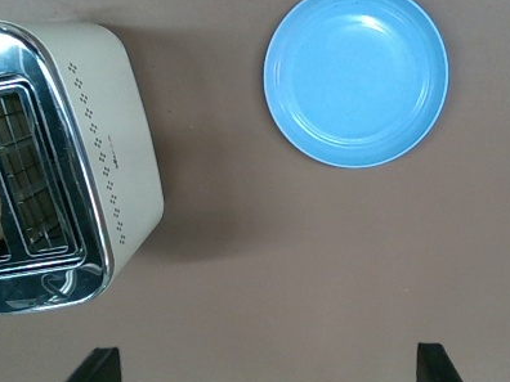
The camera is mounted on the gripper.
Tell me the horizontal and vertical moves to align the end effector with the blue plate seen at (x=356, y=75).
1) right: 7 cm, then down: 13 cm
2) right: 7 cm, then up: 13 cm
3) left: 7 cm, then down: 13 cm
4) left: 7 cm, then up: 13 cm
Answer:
2
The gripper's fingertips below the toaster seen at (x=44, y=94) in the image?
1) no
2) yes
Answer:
2
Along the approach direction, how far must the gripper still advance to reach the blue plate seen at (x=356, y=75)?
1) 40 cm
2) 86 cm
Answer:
1
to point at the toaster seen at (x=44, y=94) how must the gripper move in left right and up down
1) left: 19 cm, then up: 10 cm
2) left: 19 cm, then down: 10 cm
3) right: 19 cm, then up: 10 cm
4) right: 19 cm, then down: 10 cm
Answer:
1
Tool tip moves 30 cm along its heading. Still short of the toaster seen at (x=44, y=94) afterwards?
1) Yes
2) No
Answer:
2
